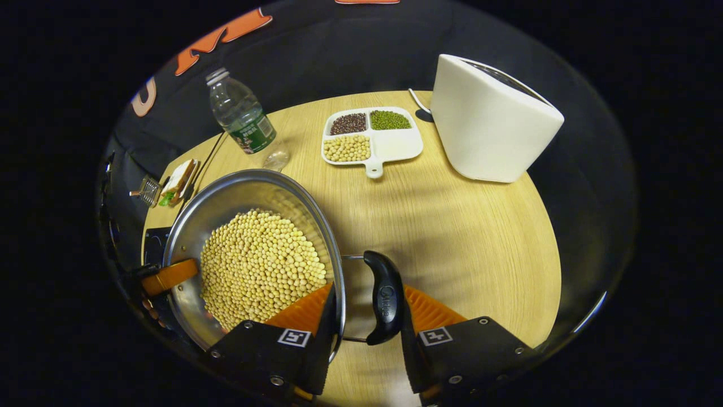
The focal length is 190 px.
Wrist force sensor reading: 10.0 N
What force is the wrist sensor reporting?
The wrist sensor is reporting a force of 10.0 N.
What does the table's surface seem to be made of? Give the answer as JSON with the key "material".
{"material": "wood"}
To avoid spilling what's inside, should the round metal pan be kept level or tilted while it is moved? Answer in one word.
Level
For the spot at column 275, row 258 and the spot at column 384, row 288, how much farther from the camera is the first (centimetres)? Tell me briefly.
Close to 6.6 centimetres.
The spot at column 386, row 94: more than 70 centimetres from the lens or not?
No
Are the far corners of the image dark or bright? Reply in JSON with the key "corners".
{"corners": "dark"}
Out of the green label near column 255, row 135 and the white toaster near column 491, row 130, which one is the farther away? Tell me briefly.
The green label, by depth.
